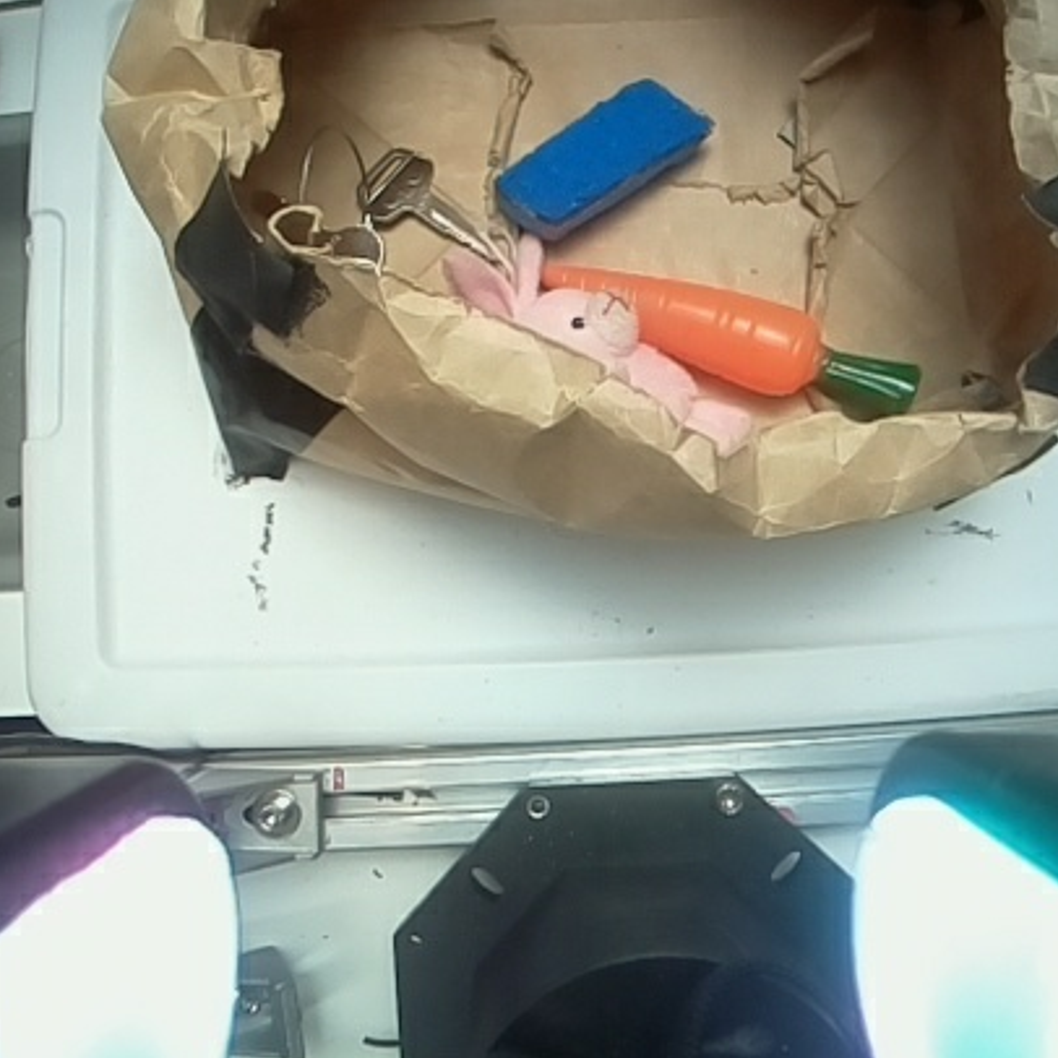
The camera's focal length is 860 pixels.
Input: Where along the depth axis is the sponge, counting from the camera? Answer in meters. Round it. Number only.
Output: 0.28
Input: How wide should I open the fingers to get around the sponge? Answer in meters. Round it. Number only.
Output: 0.03
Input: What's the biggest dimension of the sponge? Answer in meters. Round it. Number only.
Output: 0.07
